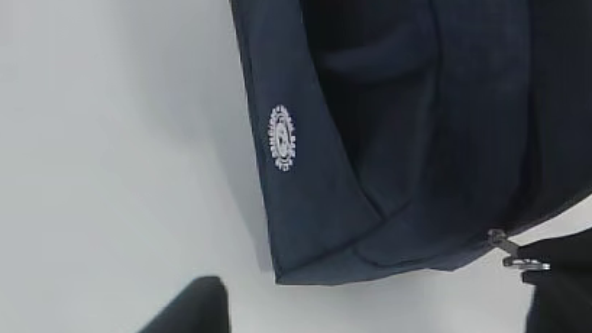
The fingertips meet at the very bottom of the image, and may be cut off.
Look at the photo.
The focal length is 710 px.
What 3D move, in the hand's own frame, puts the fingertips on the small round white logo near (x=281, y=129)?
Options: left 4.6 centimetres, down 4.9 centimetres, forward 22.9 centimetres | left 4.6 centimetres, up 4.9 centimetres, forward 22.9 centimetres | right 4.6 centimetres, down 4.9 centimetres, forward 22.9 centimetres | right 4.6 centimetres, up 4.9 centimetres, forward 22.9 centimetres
left 4.6 centimetres, down 4.9 centimetres, forward 22.9 centimetres
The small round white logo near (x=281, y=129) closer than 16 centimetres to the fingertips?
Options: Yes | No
No
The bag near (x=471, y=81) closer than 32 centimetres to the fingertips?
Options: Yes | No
Yes
